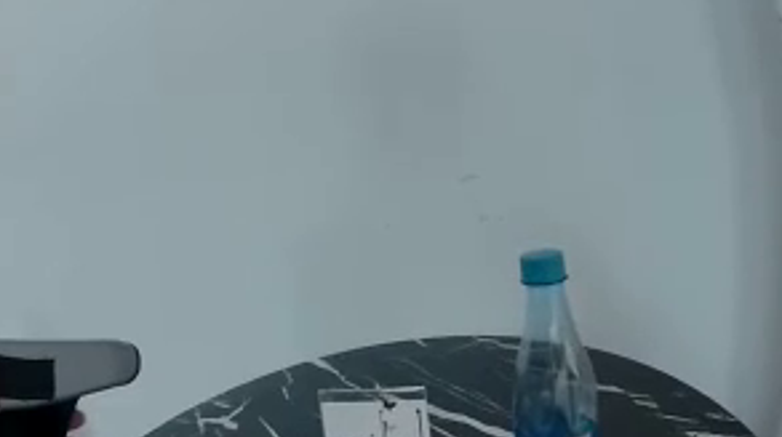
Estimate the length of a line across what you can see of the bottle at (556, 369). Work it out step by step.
Physical span ≈ 5.3 cm
Endpoints: (516, 369), (591, 369)
Span in pixels = 591 − 516 = 75 px
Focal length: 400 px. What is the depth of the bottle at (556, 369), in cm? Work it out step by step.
Depth = focal length × physical span / span in pixels = 400 × 5.3 / 75 = 28.3 cm
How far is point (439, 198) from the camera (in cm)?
70.0
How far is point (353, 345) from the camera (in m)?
0.773
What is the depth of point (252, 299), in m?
0.794
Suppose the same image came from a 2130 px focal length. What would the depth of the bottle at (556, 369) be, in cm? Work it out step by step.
Depth = focal length × physical span / span in pixels = 2130 × 5.3 / 75 = 150.5 cm
